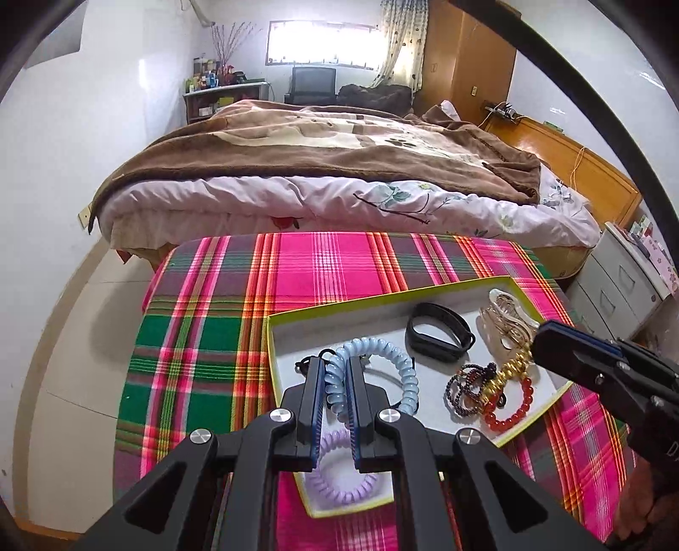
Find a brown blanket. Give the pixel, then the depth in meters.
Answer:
[323, 144], 0.777 meters

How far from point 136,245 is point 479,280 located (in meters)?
0.730

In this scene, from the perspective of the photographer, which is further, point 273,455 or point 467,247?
point 467,247

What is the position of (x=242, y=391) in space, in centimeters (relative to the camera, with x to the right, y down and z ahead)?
(-7.4, 7.5, 18.7)

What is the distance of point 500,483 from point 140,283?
4.065 ft

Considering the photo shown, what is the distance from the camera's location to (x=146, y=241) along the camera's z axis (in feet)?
1.705

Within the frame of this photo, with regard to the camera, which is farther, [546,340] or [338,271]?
[338,271]

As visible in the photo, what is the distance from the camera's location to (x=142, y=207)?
0.468 meters

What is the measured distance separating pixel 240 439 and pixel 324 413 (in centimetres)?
12.0

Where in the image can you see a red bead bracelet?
(512, 413)

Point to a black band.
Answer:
(439,337)

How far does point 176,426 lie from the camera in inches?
6.14

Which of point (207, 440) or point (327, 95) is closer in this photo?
point (207, 440)

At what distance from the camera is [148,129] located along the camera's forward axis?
1185mm

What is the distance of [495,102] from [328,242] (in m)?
2.304

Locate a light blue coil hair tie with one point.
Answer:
(395,360)

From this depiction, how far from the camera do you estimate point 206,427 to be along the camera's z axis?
6.35 inches

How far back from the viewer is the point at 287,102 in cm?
191.4

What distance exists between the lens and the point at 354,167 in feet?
2.140

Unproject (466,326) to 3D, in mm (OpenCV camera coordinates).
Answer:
(124, 29, 228)

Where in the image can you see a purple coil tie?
(340,483)

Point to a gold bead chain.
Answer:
[507,375]

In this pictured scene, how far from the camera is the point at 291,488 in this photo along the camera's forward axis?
0.461ft
